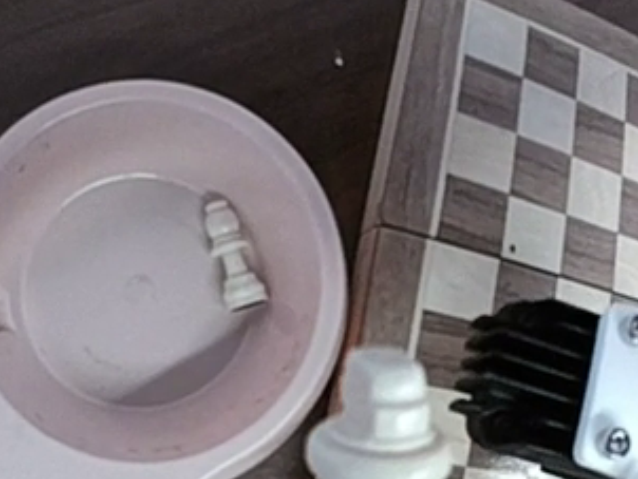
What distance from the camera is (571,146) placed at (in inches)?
12.45

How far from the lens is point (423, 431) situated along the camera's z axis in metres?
0.077

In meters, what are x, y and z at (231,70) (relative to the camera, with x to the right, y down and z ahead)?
(-0.038, -0.074, 0.304)

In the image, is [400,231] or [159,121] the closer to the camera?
[159,121]

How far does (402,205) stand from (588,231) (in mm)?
93

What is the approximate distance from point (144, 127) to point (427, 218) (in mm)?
118

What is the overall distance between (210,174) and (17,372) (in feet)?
0.336

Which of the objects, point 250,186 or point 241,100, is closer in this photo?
point 250,186

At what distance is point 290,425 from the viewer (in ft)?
0.765

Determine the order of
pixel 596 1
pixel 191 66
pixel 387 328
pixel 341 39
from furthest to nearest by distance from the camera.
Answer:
pixel 596 1 → pixel 341 39 → pixel 191 66 → pixel 387 328

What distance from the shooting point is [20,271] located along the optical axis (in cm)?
25.1

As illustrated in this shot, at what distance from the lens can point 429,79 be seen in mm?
302

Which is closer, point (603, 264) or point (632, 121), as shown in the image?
point (603, 264)

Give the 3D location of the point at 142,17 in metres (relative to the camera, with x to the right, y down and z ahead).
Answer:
(-0.078, -0.098, 0.298)

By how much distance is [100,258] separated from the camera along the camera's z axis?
0.265 m

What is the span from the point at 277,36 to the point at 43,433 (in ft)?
0.644

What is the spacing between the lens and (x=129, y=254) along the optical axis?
26.8 cm

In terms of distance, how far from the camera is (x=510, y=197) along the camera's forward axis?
0.301 m

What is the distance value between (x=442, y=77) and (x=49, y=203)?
0.562 ft

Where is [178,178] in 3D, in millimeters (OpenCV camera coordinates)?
(-55, -24, 275)

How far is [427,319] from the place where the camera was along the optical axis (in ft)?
0.916

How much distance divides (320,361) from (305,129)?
0.371ft

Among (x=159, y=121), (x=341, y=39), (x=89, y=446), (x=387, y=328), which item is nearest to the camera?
(x=89, y=446)
